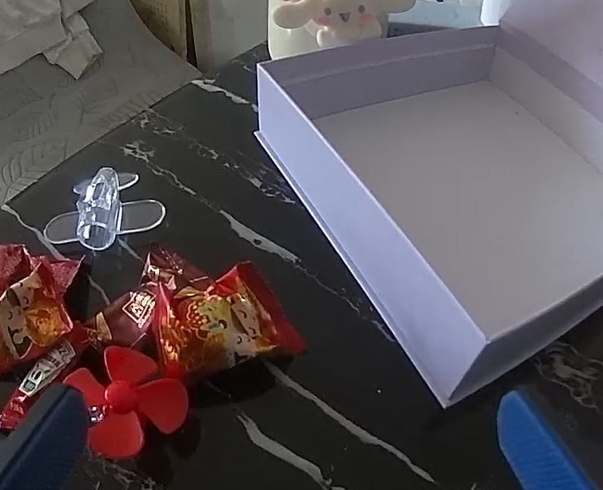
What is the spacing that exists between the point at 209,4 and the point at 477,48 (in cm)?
69.9

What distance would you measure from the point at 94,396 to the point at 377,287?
0.475 feet

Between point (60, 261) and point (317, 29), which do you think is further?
point (317, 29)

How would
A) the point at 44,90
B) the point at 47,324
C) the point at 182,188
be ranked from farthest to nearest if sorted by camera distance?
the point at 44,90 > the point at 182,188 > the point at 47,324

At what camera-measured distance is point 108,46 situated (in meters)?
0.854

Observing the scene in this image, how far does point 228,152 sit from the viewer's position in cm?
33.1

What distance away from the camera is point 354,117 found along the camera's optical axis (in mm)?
352

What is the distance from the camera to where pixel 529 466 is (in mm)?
90

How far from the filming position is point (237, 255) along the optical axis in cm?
27.3

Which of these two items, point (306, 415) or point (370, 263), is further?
point (370, 263)

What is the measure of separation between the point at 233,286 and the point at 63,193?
16.3 cm

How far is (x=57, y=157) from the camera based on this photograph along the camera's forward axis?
0.744 metres

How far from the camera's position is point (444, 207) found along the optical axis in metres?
0.294

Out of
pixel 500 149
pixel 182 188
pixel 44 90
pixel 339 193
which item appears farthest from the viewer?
pixel 44 90

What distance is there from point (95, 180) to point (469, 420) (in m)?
0.251

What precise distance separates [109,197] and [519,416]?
244mm

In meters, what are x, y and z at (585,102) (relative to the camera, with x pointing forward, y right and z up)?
(0.314, 0.214, 0.106)

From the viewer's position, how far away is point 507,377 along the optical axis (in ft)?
0.737

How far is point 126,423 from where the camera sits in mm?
178

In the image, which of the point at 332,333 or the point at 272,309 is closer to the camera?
the point at 272,309

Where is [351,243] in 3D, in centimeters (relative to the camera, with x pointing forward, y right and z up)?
(25.9, 2.6, 0.1)

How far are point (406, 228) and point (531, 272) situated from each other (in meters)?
0.079

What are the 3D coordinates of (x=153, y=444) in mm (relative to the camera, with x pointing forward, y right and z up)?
(200, -66, -90)
